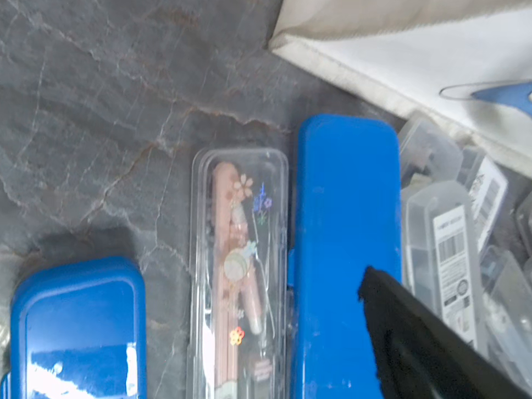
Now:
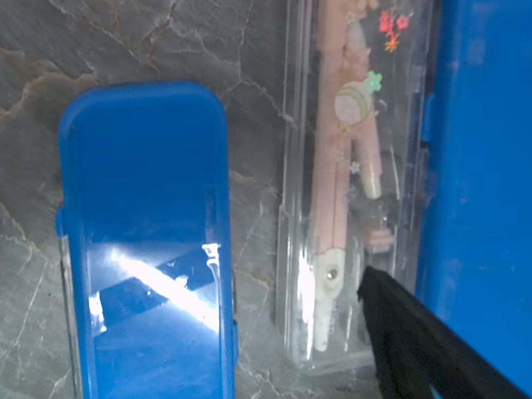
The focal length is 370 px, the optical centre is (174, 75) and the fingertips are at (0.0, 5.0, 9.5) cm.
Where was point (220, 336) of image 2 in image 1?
out of view
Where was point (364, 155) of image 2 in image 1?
[247, 303]
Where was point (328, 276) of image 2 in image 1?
out of view
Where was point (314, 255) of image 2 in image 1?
[214, 389]
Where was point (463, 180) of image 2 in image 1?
[314, 317]
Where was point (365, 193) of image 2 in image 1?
[250, 331]
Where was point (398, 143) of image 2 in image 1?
[272, 288]
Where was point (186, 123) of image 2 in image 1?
[113, 294]
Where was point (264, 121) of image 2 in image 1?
[174, 276]
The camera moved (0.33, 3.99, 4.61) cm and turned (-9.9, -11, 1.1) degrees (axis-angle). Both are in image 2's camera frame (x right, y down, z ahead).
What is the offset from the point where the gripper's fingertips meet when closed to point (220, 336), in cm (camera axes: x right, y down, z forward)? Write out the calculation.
In image 1: out of view, so can't triangulate
Depth by eye ≈ 12.0 cm
Right of the camera ≈ 1.5 cm
Down from the camera ≈ 7.9 cm
From the fingertips = (right, down, depth) − fingertips = (1.5, 7.9, 12.0) − (0.0, 5.0, 9.5) = (1.5, 2.9, 2.5) cm
Between the fingers? no
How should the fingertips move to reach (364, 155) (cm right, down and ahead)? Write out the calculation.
In image 1: (247, 303)
Lens distortion: small, but non-square pixels can throw off triangulation
Depth by eye ≈ 12.6 cm
Right of the camera = (x − centre x) × depth ÷ focal length = (364 − 174) × 12.6 ÷ 370 = 6.5 cm
Down from the camera = (y − centre y) × depth ÷ focal length = (155 − 75) × 12.6 ÷ 370 = 2.7 cm
From the fingertips = (right, down, depth) − fingertips = (6.5, 2.7, 12.6) − (0.0, 5.0, 9.5) = (6.5, -2.3, 3.1) cm
Between the fingers? no
